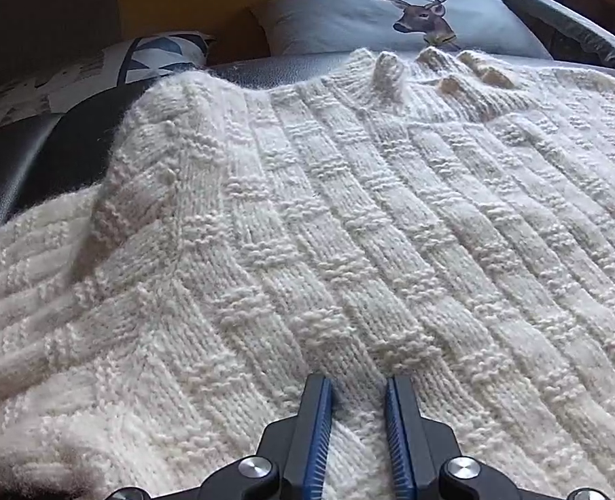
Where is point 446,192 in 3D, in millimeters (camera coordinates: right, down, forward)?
(56, -24, 162)

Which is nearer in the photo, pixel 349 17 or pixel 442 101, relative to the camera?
pixel 442 101

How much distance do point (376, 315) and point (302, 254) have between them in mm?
33

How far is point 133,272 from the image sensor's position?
133 mm

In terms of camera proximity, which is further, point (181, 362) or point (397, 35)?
point (397, 35)

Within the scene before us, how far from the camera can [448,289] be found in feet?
0.422

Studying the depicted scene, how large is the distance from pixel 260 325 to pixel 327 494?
0.053 m

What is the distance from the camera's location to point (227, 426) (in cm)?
10.3

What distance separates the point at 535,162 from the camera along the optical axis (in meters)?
0.180

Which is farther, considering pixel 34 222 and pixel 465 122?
pixel 465 122

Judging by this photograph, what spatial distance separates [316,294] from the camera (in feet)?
0.422

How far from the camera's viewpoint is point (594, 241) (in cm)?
14.2

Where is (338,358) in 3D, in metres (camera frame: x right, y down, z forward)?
(0.008, 0.031, 0.116)

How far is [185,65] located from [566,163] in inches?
22.20

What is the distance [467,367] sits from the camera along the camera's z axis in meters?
0.110

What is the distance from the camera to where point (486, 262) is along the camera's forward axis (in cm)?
13.6

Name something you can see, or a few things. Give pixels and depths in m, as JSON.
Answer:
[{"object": "patterned pillow", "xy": [61, 88], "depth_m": 0.511}, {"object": "deer pillow", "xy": [401, 20], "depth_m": 0.579}, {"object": "cream knitted sweater", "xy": [367, 224], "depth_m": 0.150}]

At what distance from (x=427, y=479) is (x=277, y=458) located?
3.1 cm
